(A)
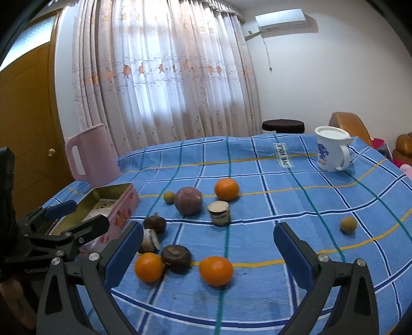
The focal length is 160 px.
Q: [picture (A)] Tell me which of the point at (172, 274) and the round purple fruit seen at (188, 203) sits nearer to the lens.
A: The point at (172, 274).
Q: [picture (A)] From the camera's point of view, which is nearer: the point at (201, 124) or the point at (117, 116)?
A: The point at (117, 116).
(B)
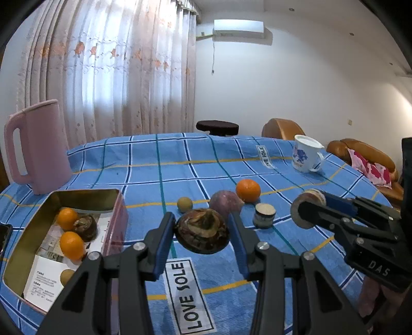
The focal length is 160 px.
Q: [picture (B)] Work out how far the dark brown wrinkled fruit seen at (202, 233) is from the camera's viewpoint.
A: 105 millimeters.
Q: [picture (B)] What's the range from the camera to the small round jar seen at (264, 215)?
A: 209 millimeters.
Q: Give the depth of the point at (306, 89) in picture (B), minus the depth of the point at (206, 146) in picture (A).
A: 1343 millimeters.
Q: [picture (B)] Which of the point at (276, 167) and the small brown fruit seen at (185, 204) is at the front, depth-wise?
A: The small brown fruit seen at (185, 204).
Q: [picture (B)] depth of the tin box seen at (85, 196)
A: 203 millimeters.
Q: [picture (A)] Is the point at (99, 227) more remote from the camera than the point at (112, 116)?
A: No.
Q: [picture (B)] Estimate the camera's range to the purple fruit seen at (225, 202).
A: 209 millimeters.
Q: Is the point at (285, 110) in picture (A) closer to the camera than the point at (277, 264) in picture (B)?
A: No.
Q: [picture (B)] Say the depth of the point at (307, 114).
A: 2000 millimeters.
